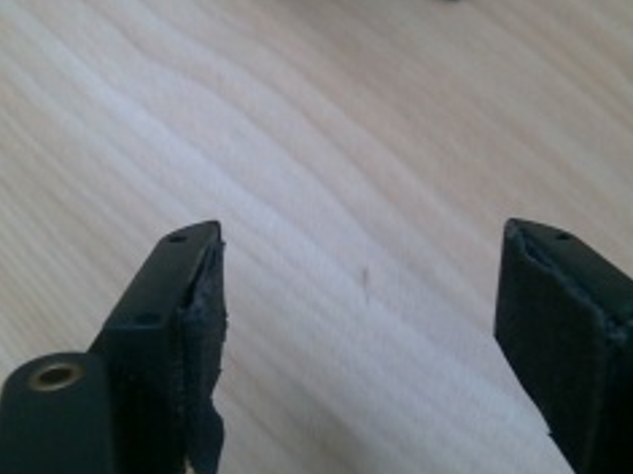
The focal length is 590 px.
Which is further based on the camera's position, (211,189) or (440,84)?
(440,84)

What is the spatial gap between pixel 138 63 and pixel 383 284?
9.9cm

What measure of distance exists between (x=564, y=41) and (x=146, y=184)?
0.16 meters

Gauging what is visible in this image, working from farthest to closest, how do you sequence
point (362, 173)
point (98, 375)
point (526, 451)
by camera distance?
1. point (362, 173)
2. point (526, 451)
3. point (98, 375)

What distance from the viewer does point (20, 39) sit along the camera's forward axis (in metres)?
0.17

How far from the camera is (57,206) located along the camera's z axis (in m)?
0.15

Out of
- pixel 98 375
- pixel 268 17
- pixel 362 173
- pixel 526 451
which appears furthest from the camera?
pixel 268 17

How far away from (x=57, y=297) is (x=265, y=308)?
0.05 meters

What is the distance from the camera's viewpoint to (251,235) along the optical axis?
0.16 metres

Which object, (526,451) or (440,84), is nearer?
(526,451)

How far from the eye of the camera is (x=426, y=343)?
156mm

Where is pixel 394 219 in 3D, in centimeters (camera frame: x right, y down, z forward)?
(2.3, -0.5, 17.0)

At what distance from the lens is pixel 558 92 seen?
204 millimetres

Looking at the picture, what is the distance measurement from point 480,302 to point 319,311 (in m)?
0.05

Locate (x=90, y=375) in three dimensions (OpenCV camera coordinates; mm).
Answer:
(-25, 16, 66)

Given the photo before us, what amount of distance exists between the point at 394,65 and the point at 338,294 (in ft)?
0.28

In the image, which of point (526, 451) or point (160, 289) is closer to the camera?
point (160, 289)

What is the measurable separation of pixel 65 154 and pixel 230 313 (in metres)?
0.06

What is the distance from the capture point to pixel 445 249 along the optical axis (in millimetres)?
169

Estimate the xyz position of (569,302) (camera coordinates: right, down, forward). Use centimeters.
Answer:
(3.4, 0.9, 7.8)

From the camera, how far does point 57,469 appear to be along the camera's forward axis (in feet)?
0.18

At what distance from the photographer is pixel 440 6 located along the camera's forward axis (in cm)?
21.2

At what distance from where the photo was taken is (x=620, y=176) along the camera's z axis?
193 millimetres
